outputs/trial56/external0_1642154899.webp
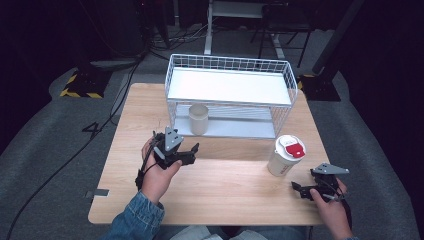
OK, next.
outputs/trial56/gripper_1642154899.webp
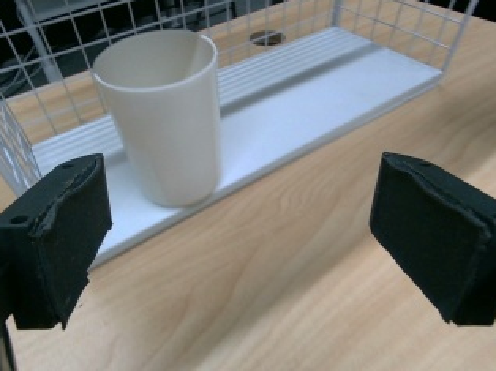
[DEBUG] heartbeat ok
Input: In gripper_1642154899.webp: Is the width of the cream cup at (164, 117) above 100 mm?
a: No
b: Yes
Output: a
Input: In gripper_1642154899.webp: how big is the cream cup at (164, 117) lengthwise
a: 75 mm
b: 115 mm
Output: b
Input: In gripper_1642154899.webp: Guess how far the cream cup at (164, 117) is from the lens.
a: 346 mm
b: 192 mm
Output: b
